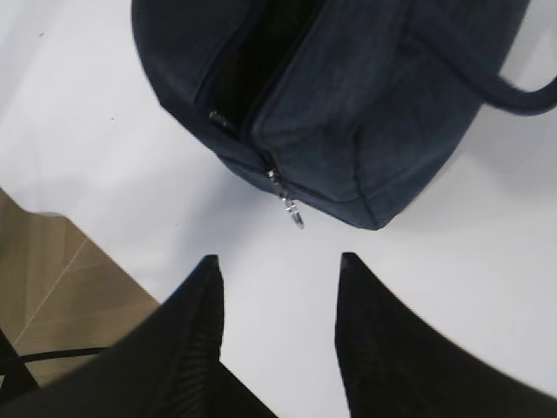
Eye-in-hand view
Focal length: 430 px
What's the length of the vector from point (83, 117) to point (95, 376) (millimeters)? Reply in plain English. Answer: The 3D distance between point (83, 117) and point (95, 376) comes to 456mm.
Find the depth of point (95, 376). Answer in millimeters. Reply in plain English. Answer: Relative to the camera, point (95, 376) sits at a depth of 66mm.
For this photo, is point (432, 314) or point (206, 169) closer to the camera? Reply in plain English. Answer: Depth-wise, of point (432, 314) and point (206, 169), the nearer is point (432, 314).
